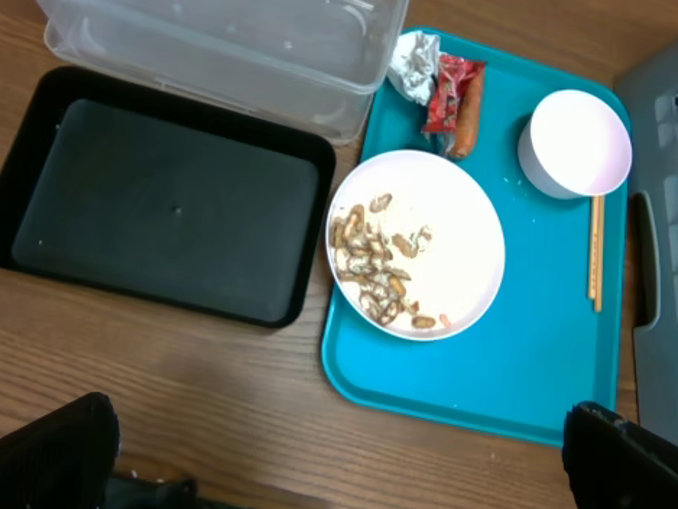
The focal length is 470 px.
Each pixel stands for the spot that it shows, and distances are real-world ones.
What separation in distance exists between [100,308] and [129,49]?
0.24 m

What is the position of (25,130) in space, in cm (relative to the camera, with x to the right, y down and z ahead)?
(-27.3, -10.8, 40.7)

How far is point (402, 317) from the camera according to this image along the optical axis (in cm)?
44.3

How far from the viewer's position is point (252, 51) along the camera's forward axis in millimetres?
389

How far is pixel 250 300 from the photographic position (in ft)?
1.44

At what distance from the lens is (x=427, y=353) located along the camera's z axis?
45.6cm

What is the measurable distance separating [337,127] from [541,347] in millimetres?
308

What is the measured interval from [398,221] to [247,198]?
148 mm

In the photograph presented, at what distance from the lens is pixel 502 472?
1.459 ft

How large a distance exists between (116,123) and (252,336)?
24.2cm

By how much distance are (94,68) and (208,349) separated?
29.5cm

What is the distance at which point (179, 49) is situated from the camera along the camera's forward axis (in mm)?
415

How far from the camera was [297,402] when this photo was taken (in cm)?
42.5

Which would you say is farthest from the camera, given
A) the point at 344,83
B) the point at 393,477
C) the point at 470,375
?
the point at 470,375

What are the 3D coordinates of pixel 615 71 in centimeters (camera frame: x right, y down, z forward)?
(34.6, -22.9, 58.0)

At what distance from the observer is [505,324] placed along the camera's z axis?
1.568 ft

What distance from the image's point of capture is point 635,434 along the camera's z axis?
76 mm

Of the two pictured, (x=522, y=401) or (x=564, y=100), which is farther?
(x=564, y=100)

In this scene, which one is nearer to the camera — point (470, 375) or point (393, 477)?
point (393, 477)

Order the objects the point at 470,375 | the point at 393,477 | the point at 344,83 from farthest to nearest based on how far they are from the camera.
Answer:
the point at 470,375
the point at 393,477
the point at 344,83

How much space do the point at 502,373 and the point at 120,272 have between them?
37.6 centimetres

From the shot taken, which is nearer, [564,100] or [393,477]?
[393,477]

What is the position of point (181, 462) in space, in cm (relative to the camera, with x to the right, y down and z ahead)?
(-13.4, 17.6, 39.8)
